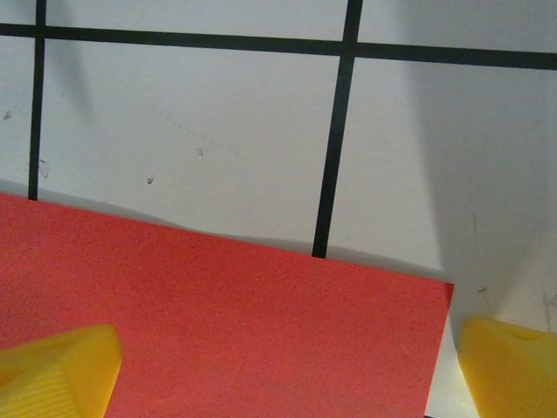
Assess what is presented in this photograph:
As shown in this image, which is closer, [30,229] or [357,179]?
[357,179]

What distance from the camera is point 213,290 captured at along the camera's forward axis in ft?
0.349

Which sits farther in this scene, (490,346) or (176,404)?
(176,404)

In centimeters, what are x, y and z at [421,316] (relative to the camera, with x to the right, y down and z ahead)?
(3.9, 3.0, 9.4)

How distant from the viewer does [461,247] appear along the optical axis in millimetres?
91

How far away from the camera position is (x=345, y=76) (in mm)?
94

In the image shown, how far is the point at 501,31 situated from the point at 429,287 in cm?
6.7

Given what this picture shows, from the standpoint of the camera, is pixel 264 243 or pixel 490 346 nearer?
pixel 490 346

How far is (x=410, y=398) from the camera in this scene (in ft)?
0.317

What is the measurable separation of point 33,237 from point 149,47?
7.7cm

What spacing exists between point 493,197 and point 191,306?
0.302 feet

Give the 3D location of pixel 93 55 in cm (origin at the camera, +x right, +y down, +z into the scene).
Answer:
(-5.9, -4.9, 10.9)

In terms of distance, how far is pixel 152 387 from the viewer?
0.374 feet

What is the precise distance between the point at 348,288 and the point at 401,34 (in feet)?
0.229

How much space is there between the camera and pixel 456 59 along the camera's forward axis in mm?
88

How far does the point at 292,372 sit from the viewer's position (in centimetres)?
10.3

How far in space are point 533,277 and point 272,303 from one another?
7.0 centimetres

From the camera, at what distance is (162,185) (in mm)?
107

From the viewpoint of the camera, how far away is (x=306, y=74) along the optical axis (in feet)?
0.314

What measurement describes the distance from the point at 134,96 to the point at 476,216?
0.105 m

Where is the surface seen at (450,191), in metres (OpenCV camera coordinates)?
(0.045, -0.005, 0.091)
